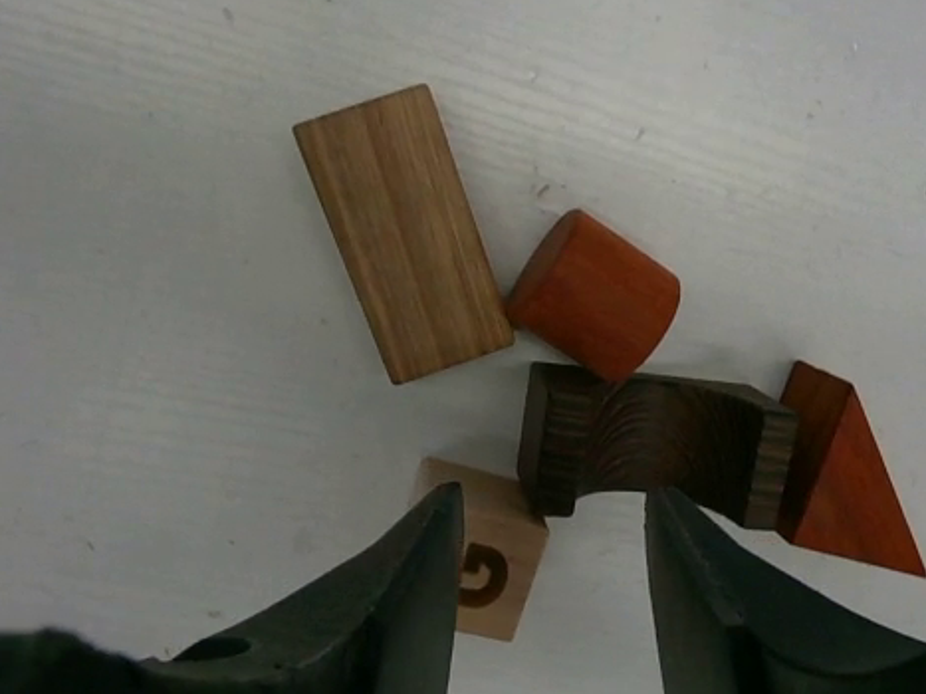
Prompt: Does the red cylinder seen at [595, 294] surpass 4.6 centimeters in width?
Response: no

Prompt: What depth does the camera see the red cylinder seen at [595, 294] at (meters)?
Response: 0.160

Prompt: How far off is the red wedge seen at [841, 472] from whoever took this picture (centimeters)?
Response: 18.0

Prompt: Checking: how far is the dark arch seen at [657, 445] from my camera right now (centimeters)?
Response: 17.4

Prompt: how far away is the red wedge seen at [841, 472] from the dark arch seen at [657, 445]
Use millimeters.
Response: 44

